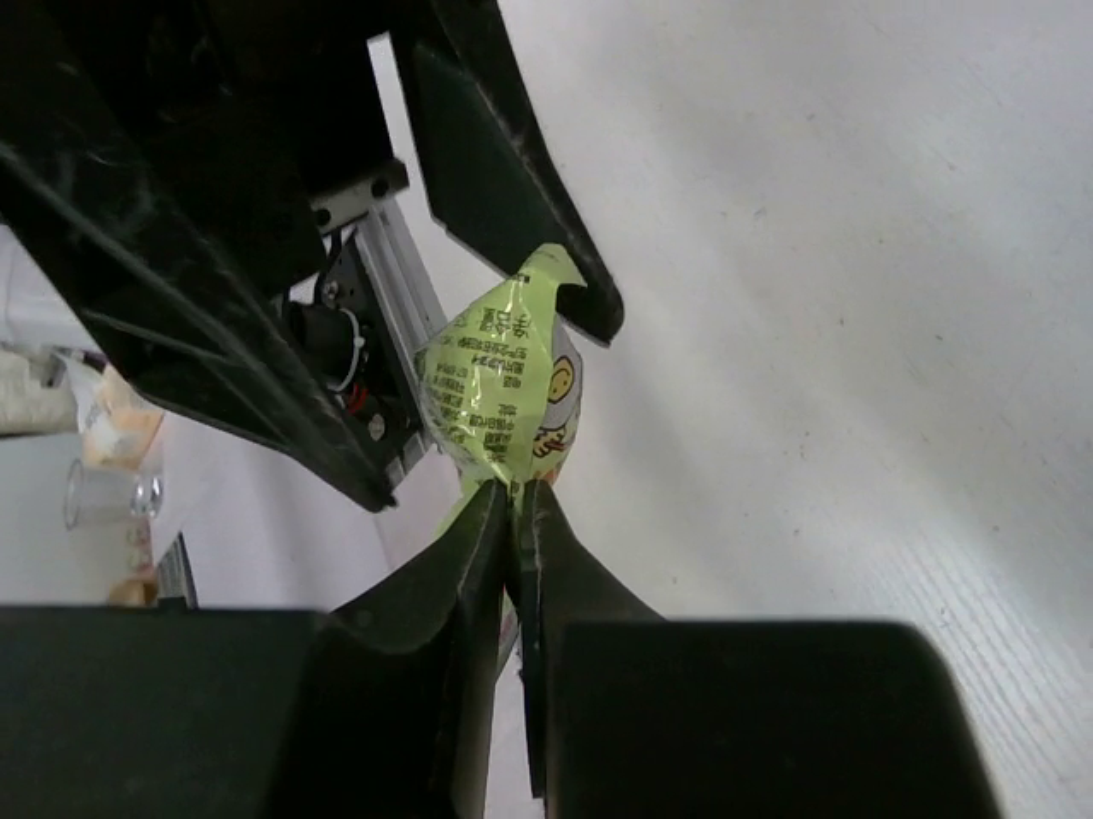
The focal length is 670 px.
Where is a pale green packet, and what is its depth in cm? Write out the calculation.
Position in the image: (499, 374)
Opposite edges: (417, 369), (581, 372)
Apparent size = sqrt((581 - 417)**2 + (372 - 369)**2) = 164 px
Actual size ~ 3.6 cm
Depth = focal length * actual size / apparent size = 670 * 3.6 / 164 = 14.7 cm
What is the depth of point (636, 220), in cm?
35.6
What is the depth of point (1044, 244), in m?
0.226
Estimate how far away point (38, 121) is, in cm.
10.8
